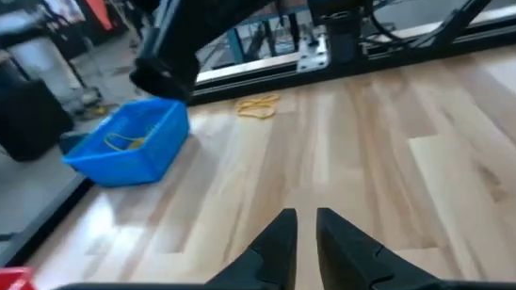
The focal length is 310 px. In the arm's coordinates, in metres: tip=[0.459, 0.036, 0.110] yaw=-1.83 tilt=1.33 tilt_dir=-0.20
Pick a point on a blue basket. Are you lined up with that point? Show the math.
Blue basket: pixel (130, 139)
Spot straight below the gripper: below the picture
Gap right in the picture ≈ -0.273 m
Gap up in the picture ≈ 0.332 m
Picture right, in the arm's axes = (cos(yaw), sin(yaw)) = (cos(-1.83), sin(-1.83)) = (-0.256, -0.967)
Picture up, in the arm's axes = (-sin(yaw), cos(yaw)) = (0.967, -0.256)
Move = gap right * picture right + gap up * picture up = -0.273 * (-0.256, -0.967) + 0.332 * (0.967, -0.256) = (0.391, 0.179) m
Target = tip + move = (0.459, 0.036) + (0.391, 0.179) = (0.850, 0.215) m
Distance to move = sqrt(0.391^2 + 0.179^2) = 0.430 m
Lined up (within 0.02 m)? 0.430 >= 0.02, so no
